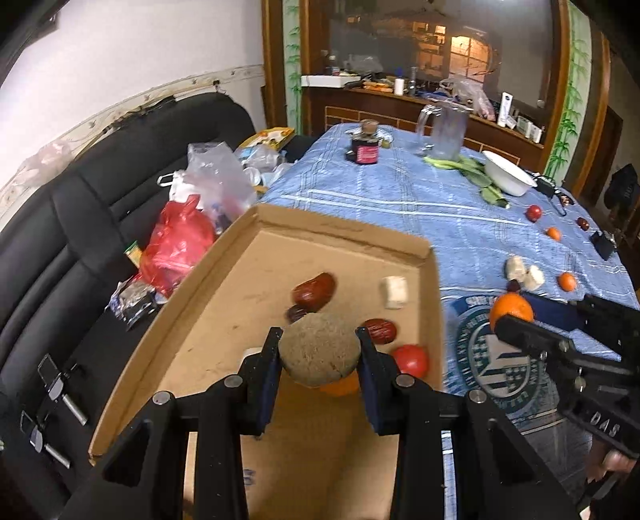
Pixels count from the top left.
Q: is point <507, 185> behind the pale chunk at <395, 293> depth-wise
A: Yes
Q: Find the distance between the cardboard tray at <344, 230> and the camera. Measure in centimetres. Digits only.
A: 26.1
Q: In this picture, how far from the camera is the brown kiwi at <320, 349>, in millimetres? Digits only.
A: 95
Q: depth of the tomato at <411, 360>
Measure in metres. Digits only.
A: 0.161
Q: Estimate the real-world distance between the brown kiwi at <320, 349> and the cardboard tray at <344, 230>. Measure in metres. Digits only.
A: 0.184
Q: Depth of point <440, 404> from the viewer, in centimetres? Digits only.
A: 6.8
